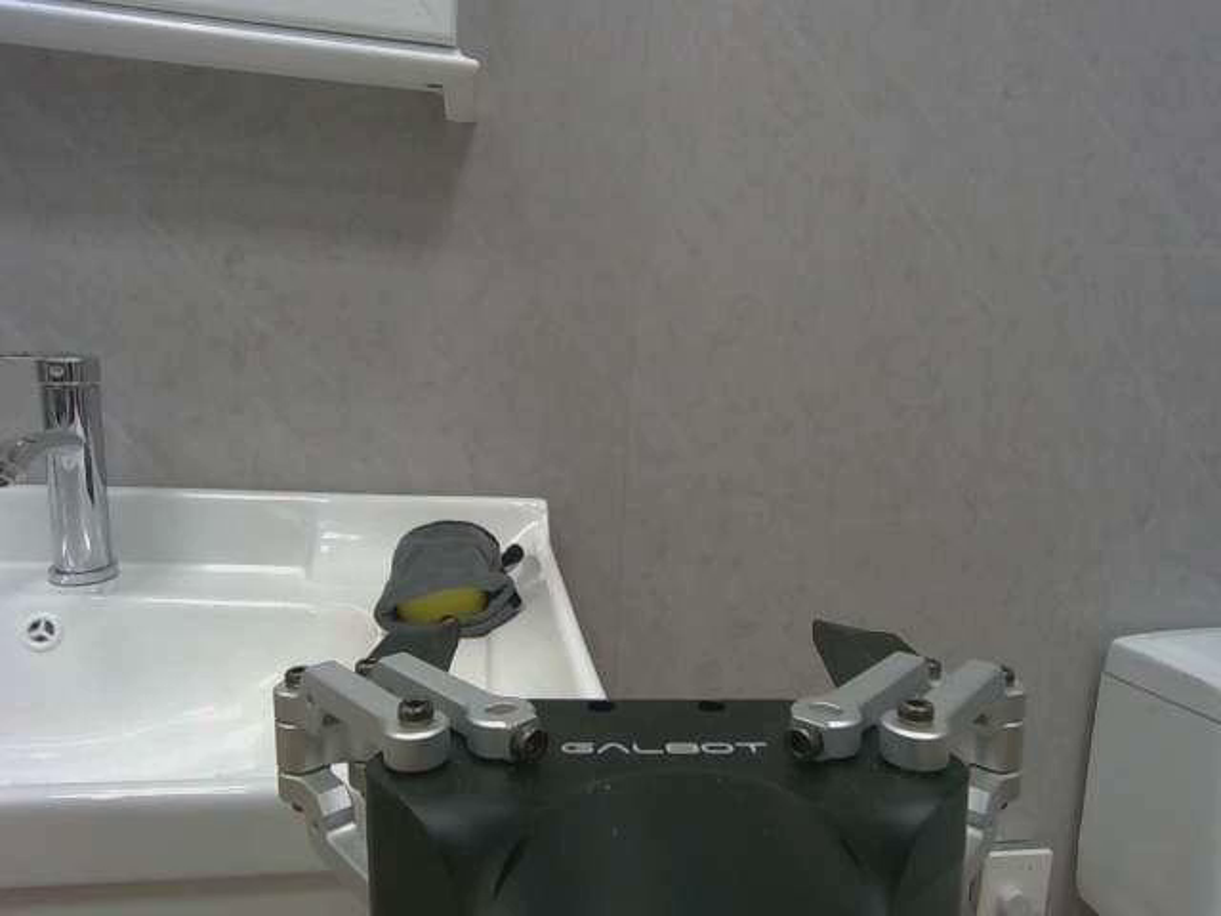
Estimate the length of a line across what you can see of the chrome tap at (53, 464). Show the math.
True size ~ 19.2 cm
Edge pixels: (44, 355), (64, 585)
Size in pixels = sqrt((64 - 44)**2 + (585 - 355)**2) = 231 px
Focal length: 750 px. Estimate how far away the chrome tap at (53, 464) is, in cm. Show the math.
Depth = focal length * true size / size in pixels = 750 * 19.2 / 231 = 62.3 cm
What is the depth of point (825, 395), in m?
0.803
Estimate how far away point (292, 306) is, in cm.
70.3
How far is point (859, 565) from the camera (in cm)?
83.5
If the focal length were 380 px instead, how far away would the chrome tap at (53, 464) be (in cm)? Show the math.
Depth = focal length * true size / size in pixels = 380 * 19.2 / 231 = 31.6 cm
